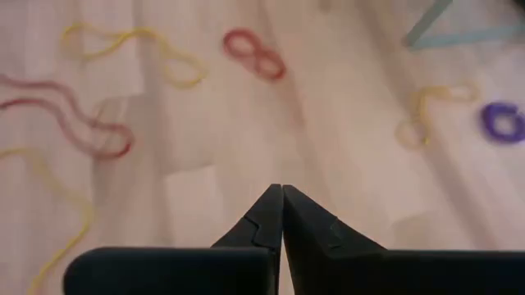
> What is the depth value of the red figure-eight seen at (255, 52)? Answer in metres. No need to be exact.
Estimated at 0.27 metres.
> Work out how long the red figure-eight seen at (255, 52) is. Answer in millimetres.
Approximately 75 millimetres.
